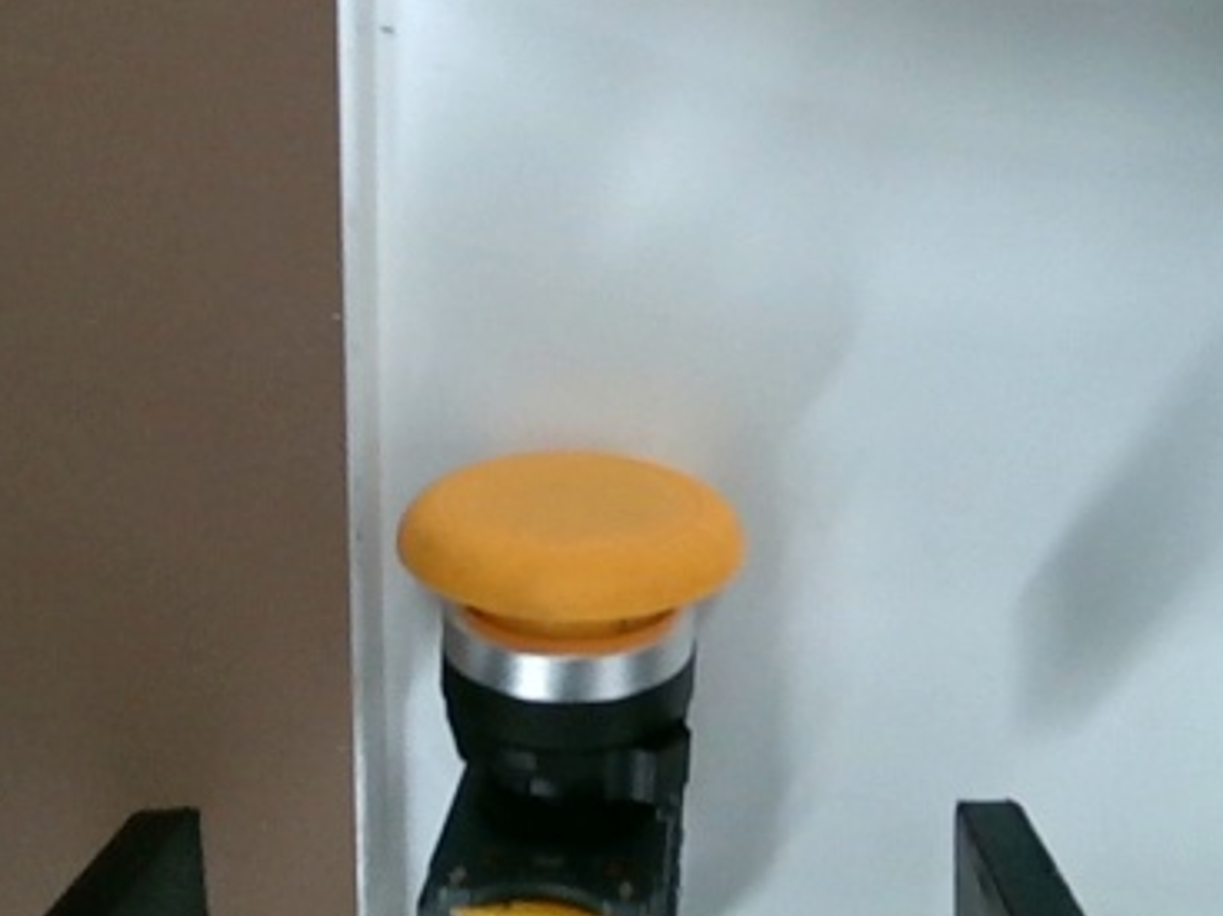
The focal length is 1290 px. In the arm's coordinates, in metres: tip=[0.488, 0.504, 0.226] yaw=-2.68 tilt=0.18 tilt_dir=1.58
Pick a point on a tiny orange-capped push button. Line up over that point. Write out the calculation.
Tiny orange-capped push button: pixel (571, 704)
Going straight down, the gripper lands at: (579, 827)
Offset right in the image ~ 0.002 m
Offset up in the image ~ 0.025 m
Image right, in the arm's axes = (cos(yaw), sin(yaw)) = (cos(-2.68), sin(-2.68)) = (-0.895, -0.445)
Image up, in the arm's axes = (-sin(yaw), cos(yaw)) = (0.445, -0.895)
Move = offset right * image right + offset up * image up = 0.002 * (-0.895, -0.445) + 0.025 * (0.445, -0.895) = (0.009, -0.023) m
Target = tip + move = (0.488, 0.504) + (0.009, -0.023) = (0.497, 0.481) m
Length of the move = sqrt(0.009**2 + (-0.023)**2) = 0.025 m
Lined up before moving (within 0.02 m)? 0.025 >= 0.02, so no
